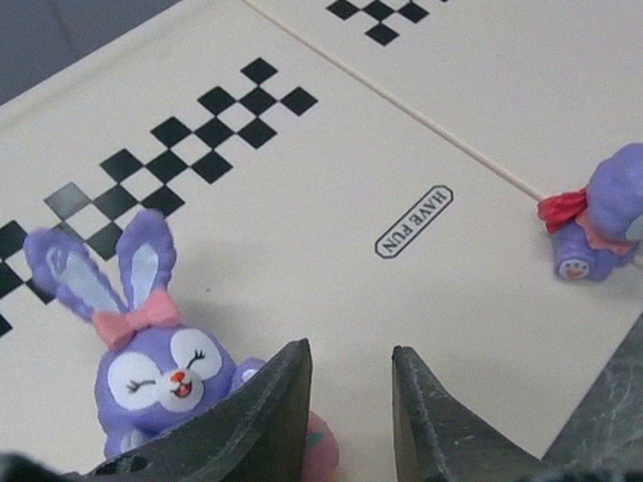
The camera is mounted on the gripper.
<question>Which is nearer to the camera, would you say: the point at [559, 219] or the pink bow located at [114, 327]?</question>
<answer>The pink bow located at [114, 327]</answer>
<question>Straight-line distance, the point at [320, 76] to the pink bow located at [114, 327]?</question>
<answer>Roughly 15.6 centimetres</answer>
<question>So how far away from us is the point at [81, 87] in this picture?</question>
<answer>Roughly 26.1 centimetres</answer>
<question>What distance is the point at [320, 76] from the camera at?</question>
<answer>Roughly 27.0 centimetres</answer>
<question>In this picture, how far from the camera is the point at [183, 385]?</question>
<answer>Roughly 14.9 centimetres</answer>
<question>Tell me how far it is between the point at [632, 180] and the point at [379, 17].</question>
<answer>Roughly 16.1 centimetres</answer>
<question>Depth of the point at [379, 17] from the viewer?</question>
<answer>Roughly 29.2 centimetres</answer>
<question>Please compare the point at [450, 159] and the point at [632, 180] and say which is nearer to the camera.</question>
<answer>The point at [632, 180]</answer>
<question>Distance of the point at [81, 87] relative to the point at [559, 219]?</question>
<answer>Roughly 19.9 centimetres</answer>
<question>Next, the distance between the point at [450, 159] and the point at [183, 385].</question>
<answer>Roughly 14.8 centimetres</answer>
